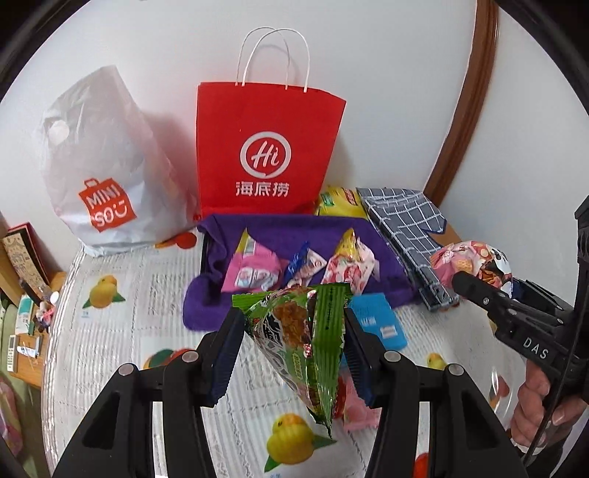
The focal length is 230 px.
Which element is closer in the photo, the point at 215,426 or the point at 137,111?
the point at 215,426

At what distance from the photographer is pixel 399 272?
36.3cm

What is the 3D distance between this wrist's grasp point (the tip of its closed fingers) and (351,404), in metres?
0.156

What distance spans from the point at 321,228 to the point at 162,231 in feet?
1.009

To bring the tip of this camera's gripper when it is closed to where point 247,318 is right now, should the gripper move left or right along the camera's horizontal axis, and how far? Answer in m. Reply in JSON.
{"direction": "left", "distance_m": 0.024}

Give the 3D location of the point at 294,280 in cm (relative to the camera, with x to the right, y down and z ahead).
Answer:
(0.6, 3.7, 33.4)

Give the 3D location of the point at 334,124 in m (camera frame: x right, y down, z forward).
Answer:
(0.072, -0.213, 0.319)

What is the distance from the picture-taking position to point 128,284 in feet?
0.960

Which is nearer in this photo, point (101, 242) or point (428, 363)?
point (428, 363)

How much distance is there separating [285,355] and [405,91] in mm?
603

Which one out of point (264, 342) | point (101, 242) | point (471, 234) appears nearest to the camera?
point (264, 342)

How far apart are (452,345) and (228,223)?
46.7 centimetres

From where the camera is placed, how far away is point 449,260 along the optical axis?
0.148 m

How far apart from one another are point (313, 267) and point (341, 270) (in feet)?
0.151

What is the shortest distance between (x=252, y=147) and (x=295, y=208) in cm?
15.0

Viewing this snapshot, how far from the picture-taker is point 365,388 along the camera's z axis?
2.76 inches

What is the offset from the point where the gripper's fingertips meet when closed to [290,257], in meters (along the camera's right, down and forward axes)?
(0.000, -0.030, 0.265)

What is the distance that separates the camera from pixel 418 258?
0.381m

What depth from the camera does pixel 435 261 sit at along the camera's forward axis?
6.25 inches

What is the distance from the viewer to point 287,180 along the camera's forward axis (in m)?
0.386

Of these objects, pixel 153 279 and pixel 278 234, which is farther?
pixel 278 234

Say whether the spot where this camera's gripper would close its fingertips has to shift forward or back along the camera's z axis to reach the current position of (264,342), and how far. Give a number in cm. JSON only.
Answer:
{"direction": "back", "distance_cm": 1.9}

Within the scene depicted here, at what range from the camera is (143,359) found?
8.63 inches

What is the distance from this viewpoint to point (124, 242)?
32.4cm

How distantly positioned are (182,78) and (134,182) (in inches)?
8.47

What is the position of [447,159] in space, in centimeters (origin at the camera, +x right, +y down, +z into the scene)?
(48.8, -30.1, 53.3)

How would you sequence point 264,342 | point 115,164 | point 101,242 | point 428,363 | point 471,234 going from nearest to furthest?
point 264,342 < point 115,164 < point 428,363 < point 101,242 < point 471,234
